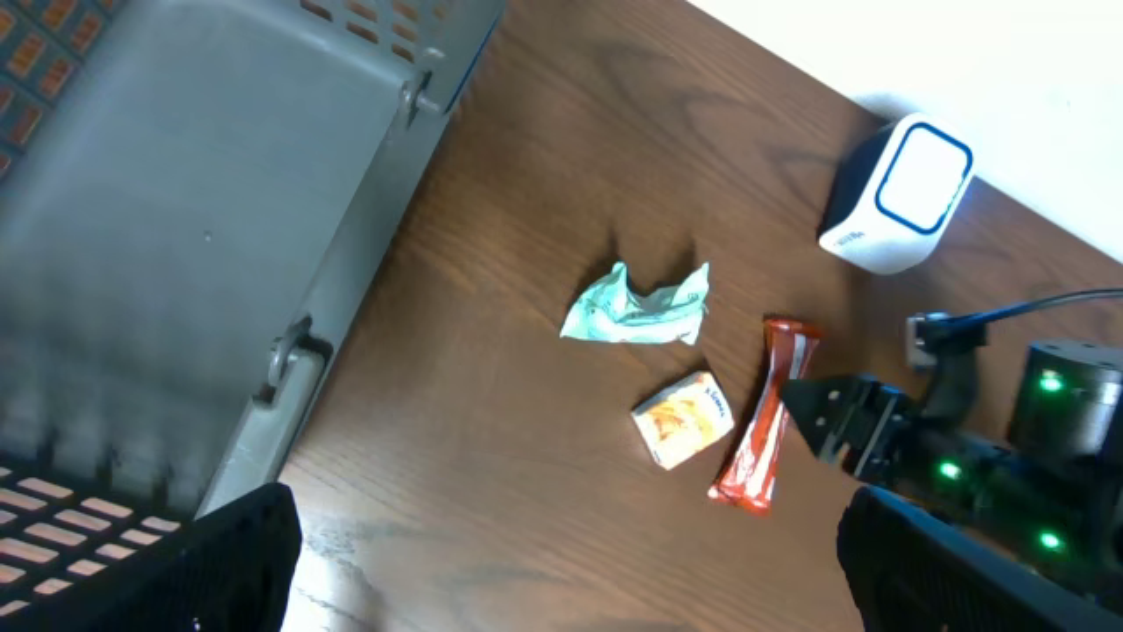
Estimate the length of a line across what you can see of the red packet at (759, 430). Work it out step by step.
True size ≈ 17.2 cm
Opposite edges: (738, 504), (793, 319)
Apparent size = sqrt((793 - 738)^2 + (504 - 319)^2) = 193 px
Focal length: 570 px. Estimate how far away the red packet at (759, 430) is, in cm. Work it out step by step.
Depth = focal length * true size / apparent size = 570 * 17.2 / 193 = 50.8 cm
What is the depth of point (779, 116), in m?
0.56
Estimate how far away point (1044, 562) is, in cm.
29.6
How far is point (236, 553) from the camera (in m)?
0.08
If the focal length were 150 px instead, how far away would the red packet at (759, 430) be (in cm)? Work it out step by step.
Depth = focal length * true size / apparent size = 150 * 17.2 / 193 = 13.4 cm
